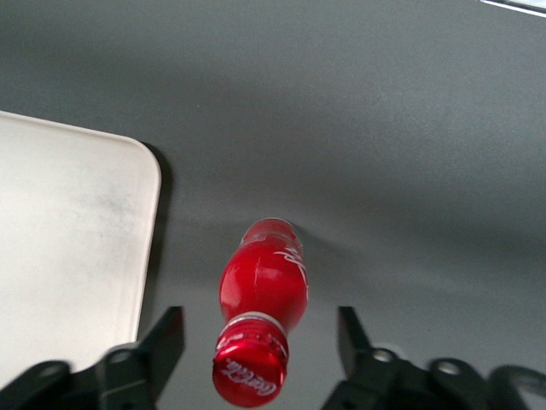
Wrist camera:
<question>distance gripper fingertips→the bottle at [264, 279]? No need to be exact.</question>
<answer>2 cm</answer>
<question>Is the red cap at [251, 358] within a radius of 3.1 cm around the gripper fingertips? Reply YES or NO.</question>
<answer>NO</answer>
